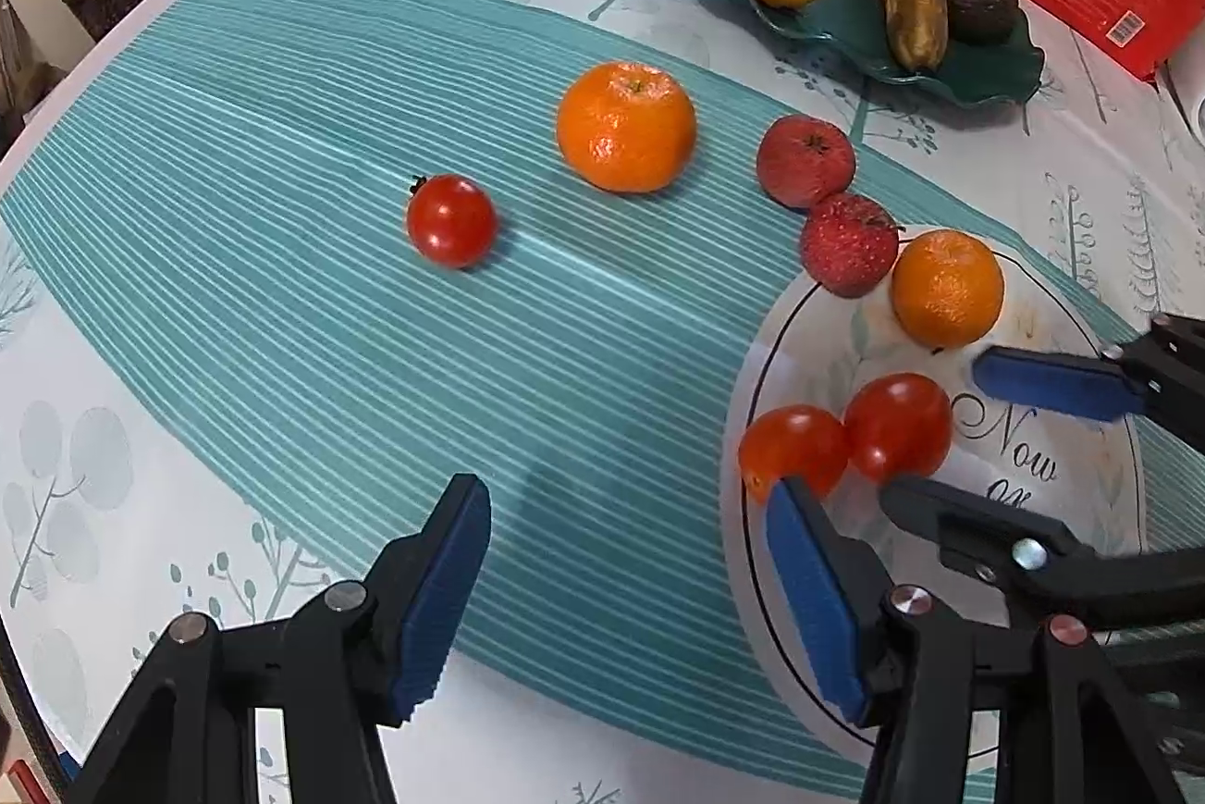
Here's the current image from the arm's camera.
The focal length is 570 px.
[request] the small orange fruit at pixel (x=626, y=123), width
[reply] approx. 4.4 centimeters
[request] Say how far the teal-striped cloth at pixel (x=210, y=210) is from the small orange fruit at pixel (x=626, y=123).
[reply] approx. 16.1 centimeters
